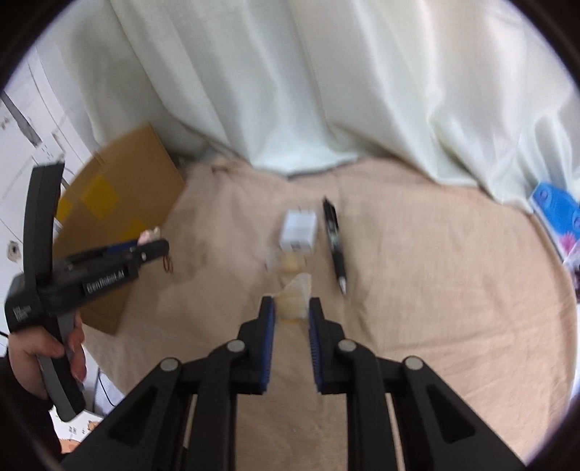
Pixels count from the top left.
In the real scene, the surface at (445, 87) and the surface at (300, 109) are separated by 218 millimeters, point to point.
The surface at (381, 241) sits 238 millimeters from the camera.
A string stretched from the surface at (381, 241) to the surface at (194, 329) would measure 236 millimeters.
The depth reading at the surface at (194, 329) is 225 millimeters.
